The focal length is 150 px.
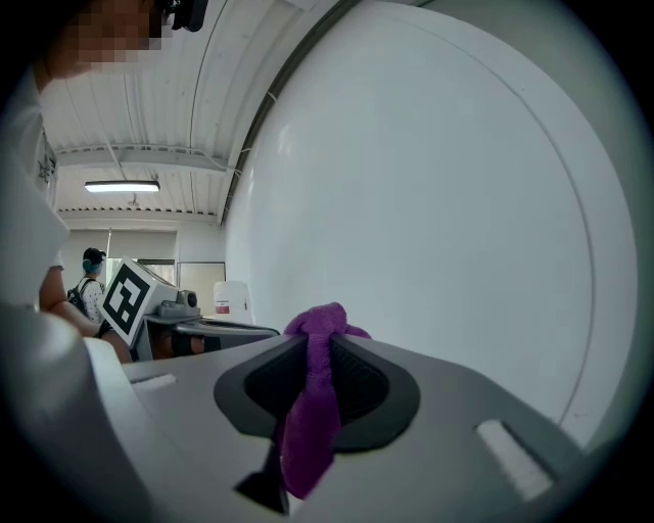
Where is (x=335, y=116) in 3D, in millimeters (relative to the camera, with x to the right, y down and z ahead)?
(27, -455, 390)

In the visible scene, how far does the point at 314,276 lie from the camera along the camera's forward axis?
47.1 cm

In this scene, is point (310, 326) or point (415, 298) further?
point (415, 298)

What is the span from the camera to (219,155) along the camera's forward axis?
66.08 inches

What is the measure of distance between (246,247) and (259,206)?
0.446 metres

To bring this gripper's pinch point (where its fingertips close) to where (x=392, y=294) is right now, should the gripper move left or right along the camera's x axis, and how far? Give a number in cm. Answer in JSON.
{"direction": "right", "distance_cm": 13.0}

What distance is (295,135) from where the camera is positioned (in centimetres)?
60.1

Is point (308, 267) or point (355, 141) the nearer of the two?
point (355, 141)

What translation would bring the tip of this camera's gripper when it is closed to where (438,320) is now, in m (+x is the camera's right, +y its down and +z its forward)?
(0.186, 0.045, 0.101)

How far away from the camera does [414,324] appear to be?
0.781 ft

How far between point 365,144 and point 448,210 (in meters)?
0.250

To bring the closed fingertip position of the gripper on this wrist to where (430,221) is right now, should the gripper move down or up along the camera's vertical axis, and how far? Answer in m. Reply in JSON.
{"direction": "up", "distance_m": 0.115}

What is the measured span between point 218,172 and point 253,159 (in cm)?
95.4

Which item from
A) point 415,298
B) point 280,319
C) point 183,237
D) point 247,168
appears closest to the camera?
point 415,298

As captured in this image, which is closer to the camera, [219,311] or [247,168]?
[219,311]

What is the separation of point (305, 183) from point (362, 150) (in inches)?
10.17

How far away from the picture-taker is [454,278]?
0.193 meters

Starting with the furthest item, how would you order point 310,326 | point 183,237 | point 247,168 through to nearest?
point 183,237
point 247,168
point 310,326

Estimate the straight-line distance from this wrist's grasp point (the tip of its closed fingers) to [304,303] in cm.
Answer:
42.8

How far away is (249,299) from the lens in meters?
1.202

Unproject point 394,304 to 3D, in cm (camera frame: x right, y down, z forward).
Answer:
(12.6, 8.5, 26.9)

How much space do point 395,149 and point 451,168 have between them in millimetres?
119

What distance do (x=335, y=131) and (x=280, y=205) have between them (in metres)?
0.410

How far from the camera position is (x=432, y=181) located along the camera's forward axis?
0.212 meters

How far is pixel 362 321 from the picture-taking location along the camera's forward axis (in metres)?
0.327

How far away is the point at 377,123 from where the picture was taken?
0.925 ft

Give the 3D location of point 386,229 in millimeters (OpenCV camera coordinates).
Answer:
(115, -58, 284)
